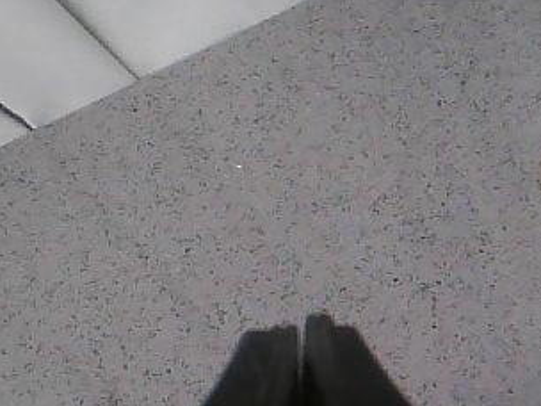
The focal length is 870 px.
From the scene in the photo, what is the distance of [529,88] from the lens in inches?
19.98

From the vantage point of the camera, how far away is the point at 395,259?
488 millimetres

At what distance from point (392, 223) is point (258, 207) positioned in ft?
0.288

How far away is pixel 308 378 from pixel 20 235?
534mm

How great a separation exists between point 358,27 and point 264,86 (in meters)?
0.074

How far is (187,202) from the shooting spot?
1.856ft

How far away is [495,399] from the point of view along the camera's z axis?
0.430 meters

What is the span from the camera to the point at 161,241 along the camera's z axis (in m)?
0.558

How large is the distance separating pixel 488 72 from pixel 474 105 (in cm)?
2.5

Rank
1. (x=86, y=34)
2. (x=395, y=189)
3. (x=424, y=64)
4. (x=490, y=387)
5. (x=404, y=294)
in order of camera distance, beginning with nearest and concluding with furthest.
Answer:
(x=490, y=387) < (x=404, y=294) < (x=395, y=189) < (x=424, y=64) < (x=86, y=34)

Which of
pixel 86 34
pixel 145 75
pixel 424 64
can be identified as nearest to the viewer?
pixel 424 64

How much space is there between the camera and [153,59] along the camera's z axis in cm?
63.2

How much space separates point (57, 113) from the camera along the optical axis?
0.644 m

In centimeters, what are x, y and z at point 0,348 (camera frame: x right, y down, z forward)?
(-17.1, 9.2, 56.6)

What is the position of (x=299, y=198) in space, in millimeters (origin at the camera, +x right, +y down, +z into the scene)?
(18, -3, 534)

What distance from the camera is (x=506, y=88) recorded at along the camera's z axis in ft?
1.685

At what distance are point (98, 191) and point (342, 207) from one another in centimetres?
17.9

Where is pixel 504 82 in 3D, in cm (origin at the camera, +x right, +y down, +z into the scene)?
(13.9, -7.1, 51.6)

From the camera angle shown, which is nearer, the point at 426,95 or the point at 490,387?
the point at 490,387

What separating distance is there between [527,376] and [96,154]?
333 millimetres

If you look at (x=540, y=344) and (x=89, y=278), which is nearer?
(x=540, y=344)

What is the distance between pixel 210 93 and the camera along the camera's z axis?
60.4cm

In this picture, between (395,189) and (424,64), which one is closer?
(395,189)
